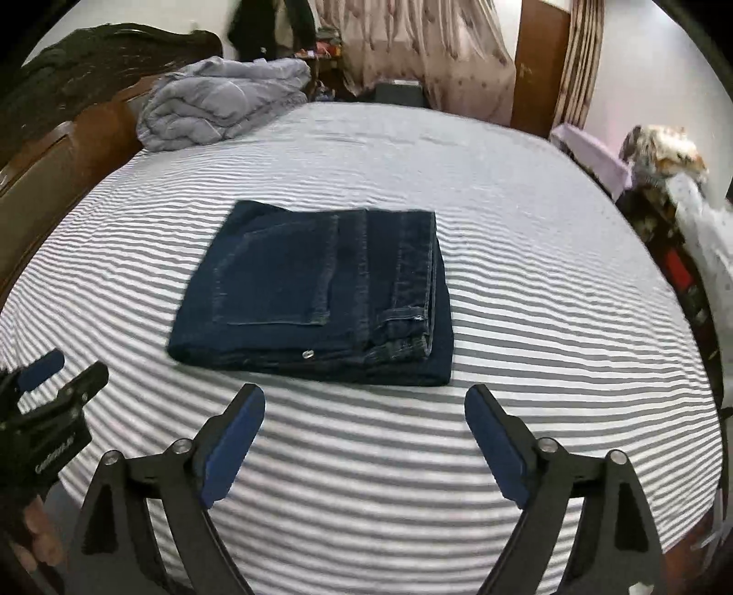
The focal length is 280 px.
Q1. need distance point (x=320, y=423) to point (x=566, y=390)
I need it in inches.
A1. They're about 9.5 inches apart.

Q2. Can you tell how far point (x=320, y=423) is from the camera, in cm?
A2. Roughly 21.3 centimeters.

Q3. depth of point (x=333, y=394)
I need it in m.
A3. About 0.229 meters.

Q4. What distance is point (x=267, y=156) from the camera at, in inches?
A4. It's roughly 22.1 inches from the lens.

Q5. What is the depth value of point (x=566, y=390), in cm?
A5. Depth: 22.3 centimeters.

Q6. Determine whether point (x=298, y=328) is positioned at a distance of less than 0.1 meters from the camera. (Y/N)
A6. N

